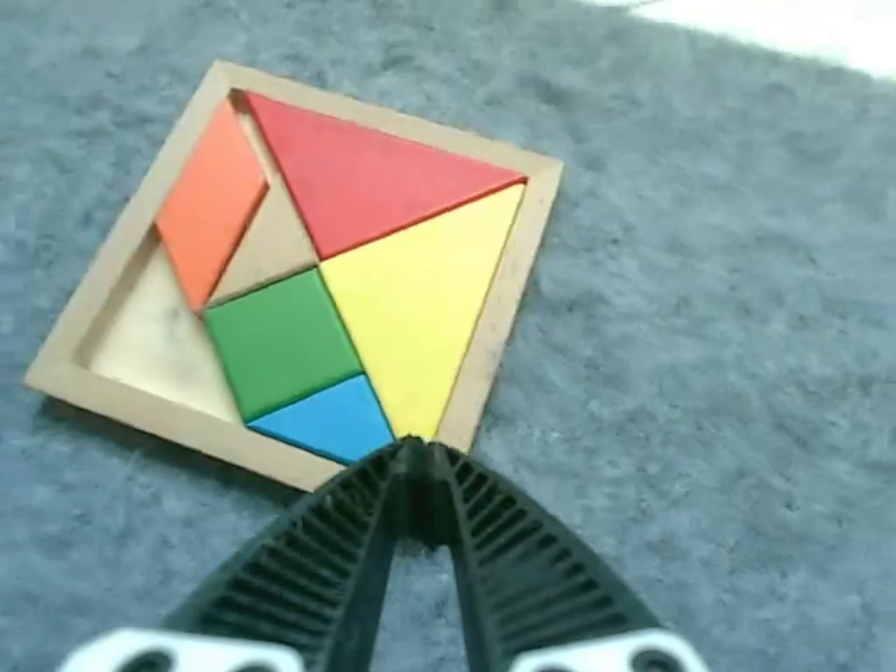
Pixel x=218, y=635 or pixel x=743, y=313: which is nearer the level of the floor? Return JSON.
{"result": "pixel x=743, y=313"}
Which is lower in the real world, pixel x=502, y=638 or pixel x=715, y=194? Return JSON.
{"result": "pixel x=715, y=194"}
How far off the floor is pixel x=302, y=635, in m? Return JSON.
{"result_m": 0.085}
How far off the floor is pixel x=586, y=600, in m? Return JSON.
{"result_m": 0.081}
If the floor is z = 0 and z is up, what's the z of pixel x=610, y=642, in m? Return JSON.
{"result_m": 0.087}
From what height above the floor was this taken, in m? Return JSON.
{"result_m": 0.172}
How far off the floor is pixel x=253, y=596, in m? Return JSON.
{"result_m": 0.080}
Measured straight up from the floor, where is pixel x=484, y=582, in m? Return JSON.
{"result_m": 0.077}
